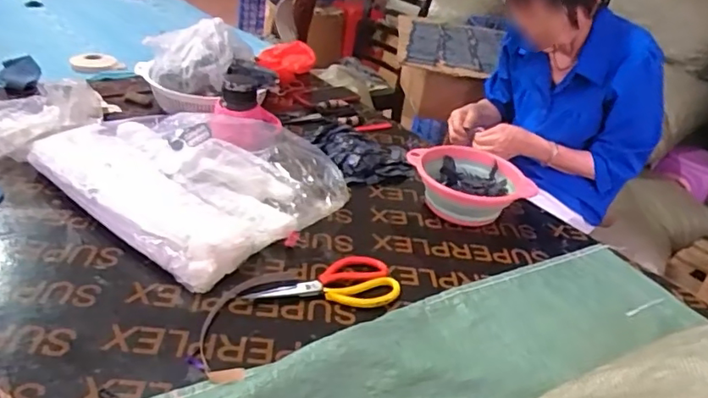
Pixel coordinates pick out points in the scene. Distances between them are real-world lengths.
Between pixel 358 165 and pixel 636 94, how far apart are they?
21.66 inches

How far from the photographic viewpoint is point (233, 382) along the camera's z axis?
1.991 feet

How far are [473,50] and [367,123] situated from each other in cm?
63.2

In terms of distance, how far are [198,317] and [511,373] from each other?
390 millimetres

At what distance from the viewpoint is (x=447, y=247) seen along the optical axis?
0.91m

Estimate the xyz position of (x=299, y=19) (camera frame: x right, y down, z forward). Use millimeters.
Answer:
(-265, -868, 2738)

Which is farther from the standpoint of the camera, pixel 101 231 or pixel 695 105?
pixel 695 105

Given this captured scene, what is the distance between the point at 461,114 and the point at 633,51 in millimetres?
355

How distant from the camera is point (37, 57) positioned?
128.2 centimetres

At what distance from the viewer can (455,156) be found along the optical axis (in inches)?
41.56

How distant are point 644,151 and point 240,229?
2.785 feet

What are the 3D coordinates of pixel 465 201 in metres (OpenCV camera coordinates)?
(0.187, 0.004, 0.951)

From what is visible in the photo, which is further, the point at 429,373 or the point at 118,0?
the point at 118,0

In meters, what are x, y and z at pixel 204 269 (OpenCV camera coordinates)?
(-0.193, 0.091, 0.728)

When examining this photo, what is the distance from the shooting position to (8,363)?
0.60 m

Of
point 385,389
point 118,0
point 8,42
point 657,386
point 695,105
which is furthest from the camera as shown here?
point 695,105

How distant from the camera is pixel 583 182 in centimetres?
124.0

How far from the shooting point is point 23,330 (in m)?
0.65

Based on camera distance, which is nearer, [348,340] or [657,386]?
[657,386]

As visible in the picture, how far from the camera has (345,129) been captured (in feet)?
3.68

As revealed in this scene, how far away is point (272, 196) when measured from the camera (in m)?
0.90

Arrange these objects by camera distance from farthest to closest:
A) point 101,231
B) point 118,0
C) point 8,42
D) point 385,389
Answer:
point 118,0
point 8,42
point 101,231
point 385,389

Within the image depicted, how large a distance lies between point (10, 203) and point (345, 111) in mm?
695
